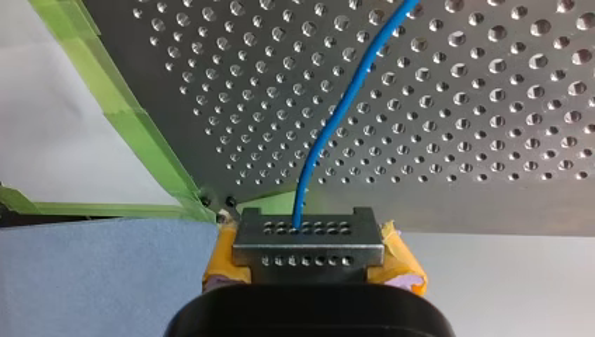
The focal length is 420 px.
(1) What's the depth of the point at (267, 97) in this frame? Give it in centimeters.
Solution: 30
(2) Is the point at (400, 80) or is the point at (190, 247) the farther one from the camera?
Solution: point at (190, 247)
(3) Report the depth value at the point at (438, 17). Give it in centimeters.
Solution: 23
